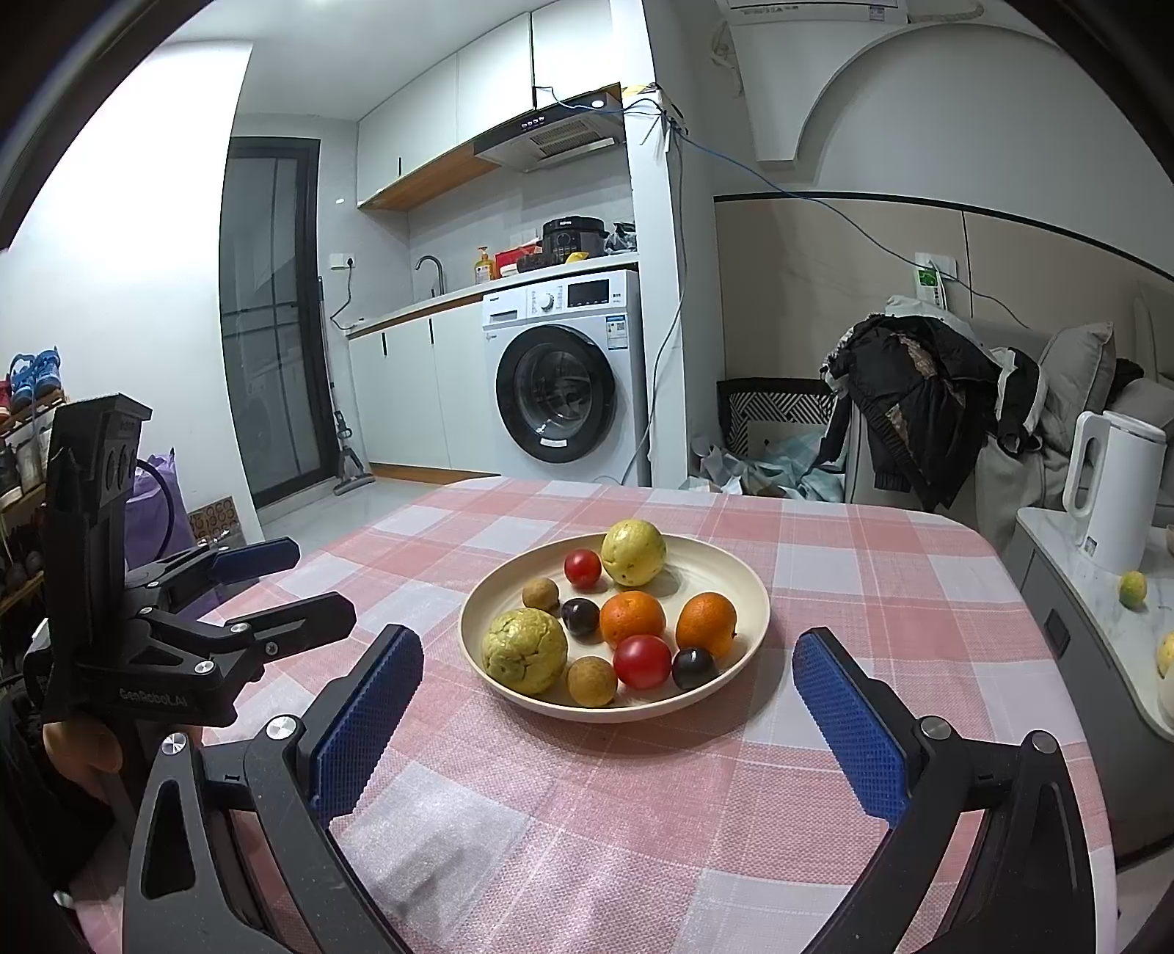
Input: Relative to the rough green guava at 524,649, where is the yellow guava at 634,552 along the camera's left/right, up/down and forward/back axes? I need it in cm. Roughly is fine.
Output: Right 6 centimeters, up 4 centimeters, forward 10 centimeters.
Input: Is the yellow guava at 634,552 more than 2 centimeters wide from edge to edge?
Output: Yes.
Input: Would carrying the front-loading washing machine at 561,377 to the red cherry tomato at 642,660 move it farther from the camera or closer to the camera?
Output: Closer.
